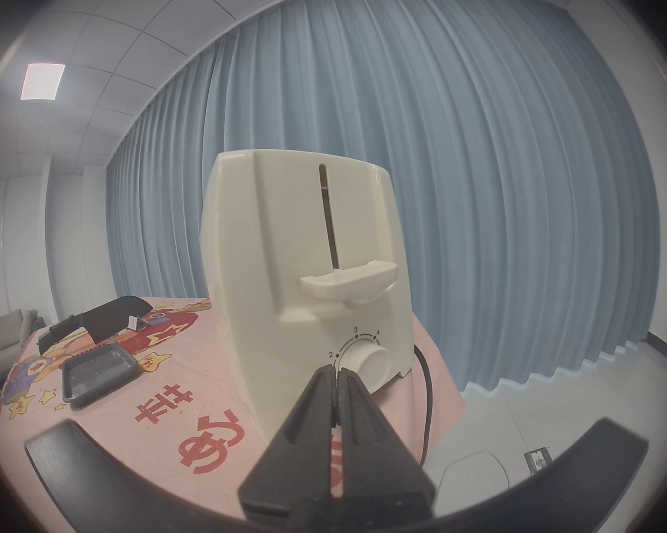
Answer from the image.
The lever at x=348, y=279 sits 81 mm from the camera.
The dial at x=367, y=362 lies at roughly 92 mm from the camera.
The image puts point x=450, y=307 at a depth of 791 mm.
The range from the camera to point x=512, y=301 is 665 mm.
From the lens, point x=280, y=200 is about 86 mm away.
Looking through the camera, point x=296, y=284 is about 88 mm away.
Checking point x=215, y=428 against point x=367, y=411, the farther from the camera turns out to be point x=215, y=428.
